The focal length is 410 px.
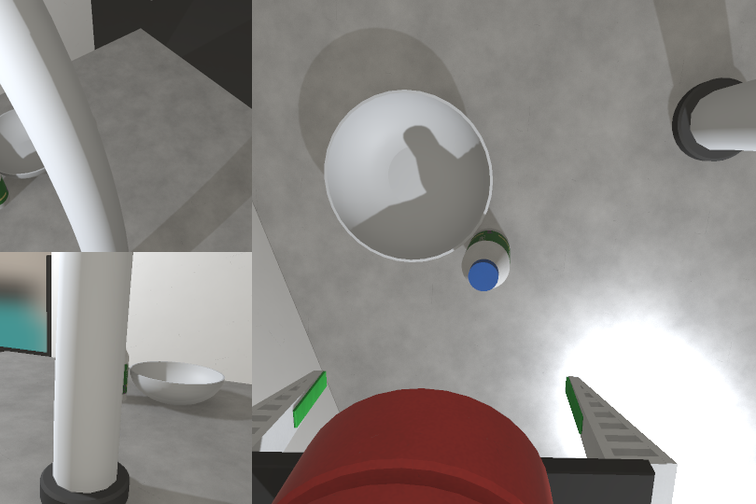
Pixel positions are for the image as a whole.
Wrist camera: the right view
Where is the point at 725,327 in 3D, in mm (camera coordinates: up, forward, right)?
(-99, 550, 288)

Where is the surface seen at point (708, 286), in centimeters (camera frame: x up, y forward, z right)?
(-4.3, 53.7, 26.0)

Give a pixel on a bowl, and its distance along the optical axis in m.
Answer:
[408,176], 0.506 m

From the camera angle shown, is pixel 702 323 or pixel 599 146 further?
pixel 702 323

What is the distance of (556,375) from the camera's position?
0.571m

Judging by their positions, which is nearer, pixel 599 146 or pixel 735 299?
pixel 599 146

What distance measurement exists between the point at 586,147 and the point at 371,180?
26.3 centimetres

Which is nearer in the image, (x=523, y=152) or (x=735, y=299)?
(x=523, y=152)

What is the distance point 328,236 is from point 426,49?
10.22 inches

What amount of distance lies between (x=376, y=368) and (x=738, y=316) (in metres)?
0.489

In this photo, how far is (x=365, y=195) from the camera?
50.1 centimetres

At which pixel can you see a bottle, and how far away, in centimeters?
(486, 260), 41.5 centimeters

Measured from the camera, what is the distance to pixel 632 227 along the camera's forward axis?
52.1 centimetres

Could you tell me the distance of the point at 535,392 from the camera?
57.7cm

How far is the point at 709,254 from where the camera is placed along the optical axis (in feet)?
1.729

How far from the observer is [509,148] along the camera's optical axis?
500 mm

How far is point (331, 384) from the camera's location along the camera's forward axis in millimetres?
581

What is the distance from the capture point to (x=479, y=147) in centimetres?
46.3

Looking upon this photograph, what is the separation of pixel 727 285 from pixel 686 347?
0.319 ft
